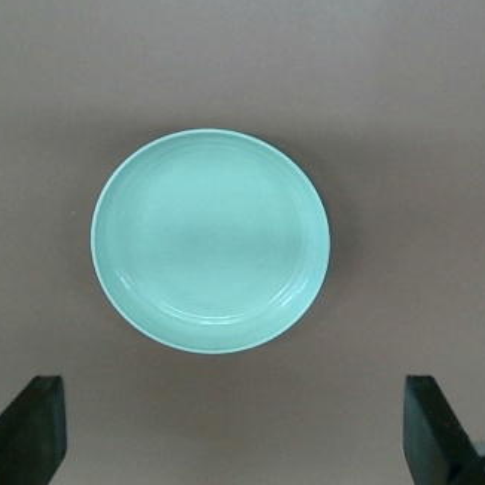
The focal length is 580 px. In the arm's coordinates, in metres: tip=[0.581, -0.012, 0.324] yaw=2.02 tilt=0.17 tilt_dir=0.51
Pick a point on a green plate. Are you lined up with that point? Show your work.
Green plate: at (212, 240)
Where the gripper would land: (254, 147)
Error right in the image ≈ -0.039 m
Error up in the image ≈ -0.084 m
Image right, in the arm's axes = (cos(yaw), sin(yaw)) = (cos(2.02), sin(2.02)) = (-0.434, 0.901)
Image up, in the arm's axes = (-sin(yaw), cos(yaw)) = (-0.901, -0.434)
Move = error right × image right + error up × image up = -0.039 × (-0.434, 0.901) + (-0.084) × (-0.901, -0.434) = (0.093, 0.001) m
New position = tip + move = (0.581, -0.012) + (0.093, 0.001) = (0.674, -0.011) m
Distance to move = √(0.093² + 0.001²) = 0.093 m
Lined up (within 0.02 m)? 0.093 ≥ 0.02, so no
